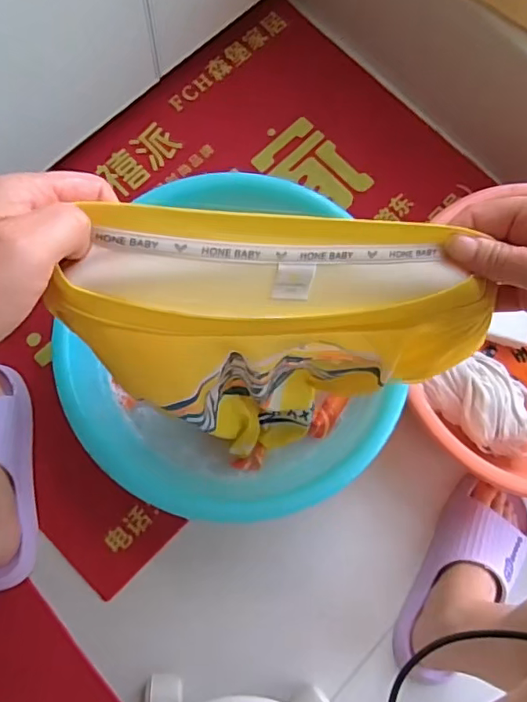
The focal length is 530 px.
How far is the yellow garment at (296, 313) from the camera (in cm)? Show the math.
Endpoints: (44, 297), (488, 327)
Real span ≈ 36.5 cm
Span in pixels = sqrt((488 - 44)^2 + (327 - 297)^2) = 445 px
Depth = focal length * real span / span in pixels = 530 * 36.5 / 445 = 43.5 cm
